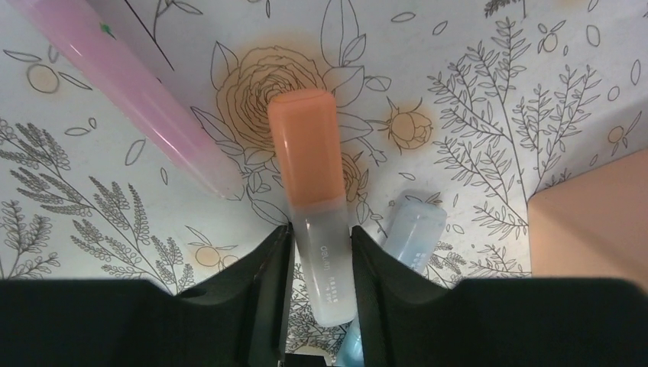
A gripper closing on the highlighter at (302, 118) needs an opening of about one inch.
